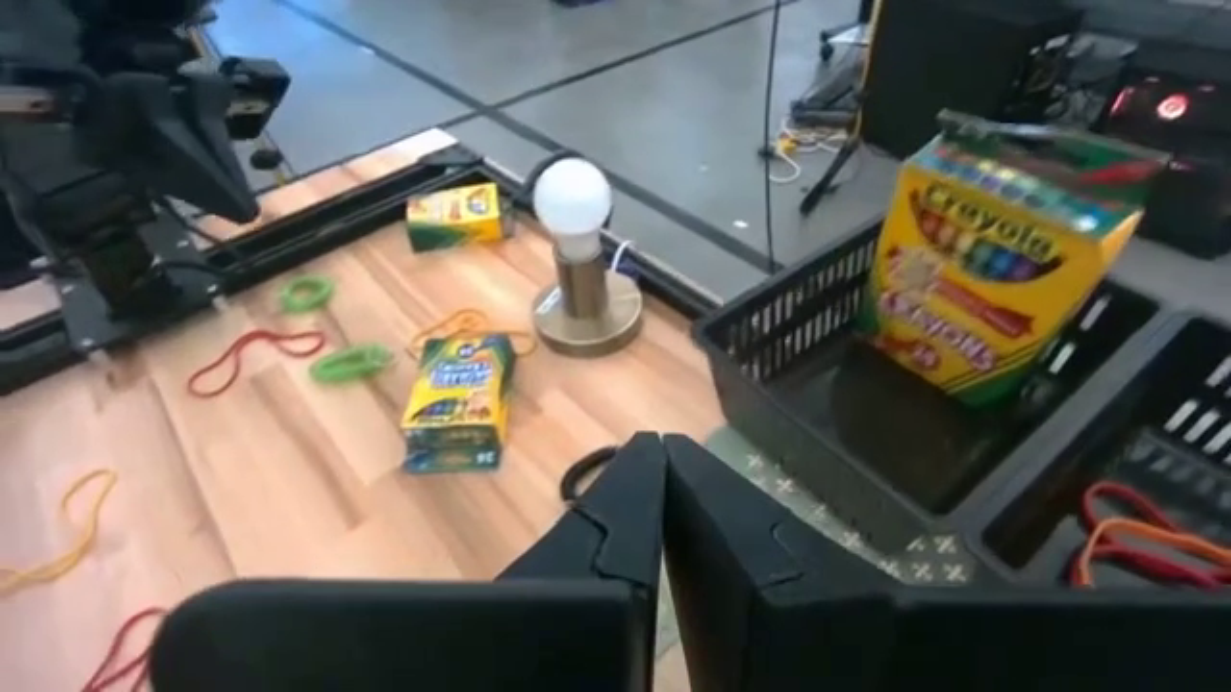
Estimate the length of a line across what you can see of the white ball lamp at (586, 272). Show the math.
Real size ~ 15.9 cm
Opposite edges: (582, 158), (590, 355)
Size in pixels = sqrt((590 - 582)**2 + (355 - 158)**2) = 197 px
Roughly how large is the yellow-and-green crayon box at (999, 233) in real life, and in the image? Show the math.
Real size ~ 11.0 cm
Opposite edges: (927, 379), (1052, 129)
Size in pixels = sqrt((1052 - 927)**2 + (379 - 129)**2) = 280 px
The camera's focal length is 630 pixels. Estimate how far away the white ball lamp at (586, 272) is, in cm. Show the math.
Distance from the camera = focal length * real size / size in pixels = 630 * 15.9 / 197 = 50.8 cm
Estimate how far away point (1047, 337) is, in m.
0.228
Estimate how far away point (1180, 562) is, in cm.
21.4
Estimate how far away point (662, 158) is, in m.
2.552
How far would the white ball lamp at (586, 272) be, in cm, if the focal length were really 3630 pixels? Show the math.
Distance from the camera = focal length * real size / size in pixels = 3630 * 15.9 / 197 = 293.0 cm
